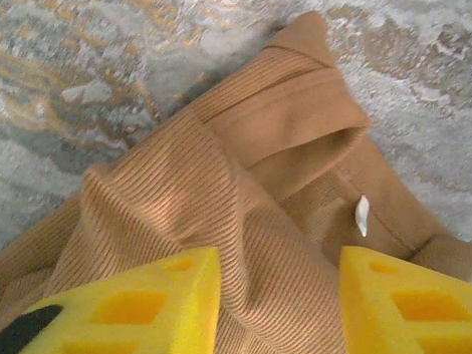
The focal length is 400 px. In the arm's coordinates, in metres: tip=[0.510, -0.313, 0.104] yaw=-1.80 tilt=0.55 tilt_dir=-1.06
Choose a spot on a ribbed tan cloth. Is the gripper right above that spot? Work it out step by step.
Ribbed tan cloth: pixel (250, 182)
Where the gripper would land: (239, 228)
Offset right in the picture ≈ 0.009 m
Offset up in the picture ≈ 0.010 m
Picture right, in the arm's axes = (cos(yaw), sin(yaw)) = (cos(-1.80), sin(-1.80)) = (-0.227, -0.974)
Picture up, in the arm's axes = (-sin(yaw), cos(yaw)) = (0.974, -0.227)
Move = offset right × picture right + offset up × picture up = 0.009 × (-0.227, -0.974) + 0.010 × (0.974, -0.227) = (0.008, -0.011) m
Target = tip + move = (0.510, -0.313) + (0.008, -0.011) = (0.518, -0.324) m
Distance to move = √(0.008² + (-0.011)²) = 0.014 m
Lined up (within 0.02 m)? 0.014 < 0.02, so yes
